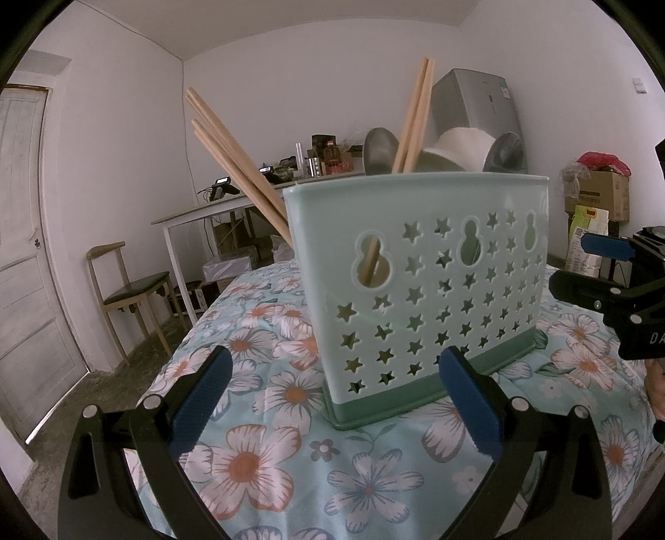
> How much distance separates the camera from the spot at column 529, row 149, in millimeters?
about 1570 mm
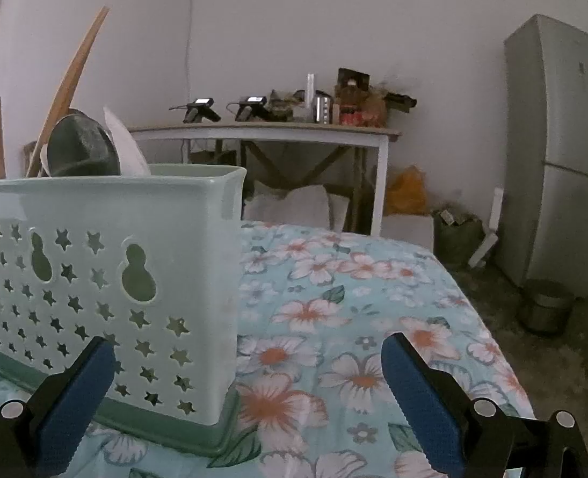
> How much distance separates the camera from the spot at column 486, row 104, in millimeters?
about 1914 mm
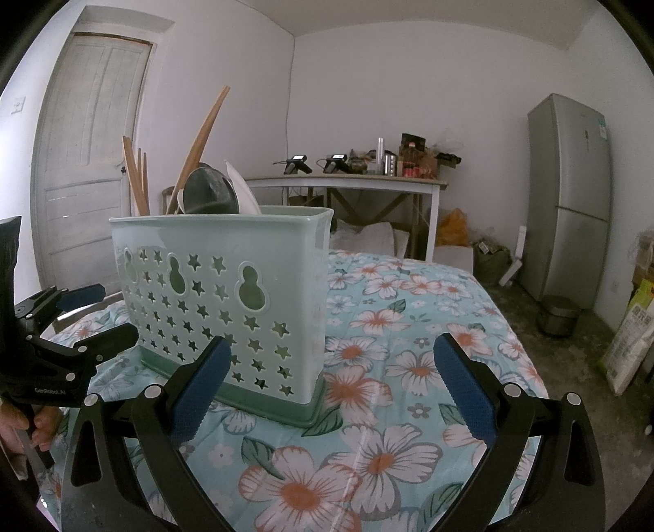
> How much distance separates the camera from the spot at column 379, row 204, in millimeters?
about 2121 mm
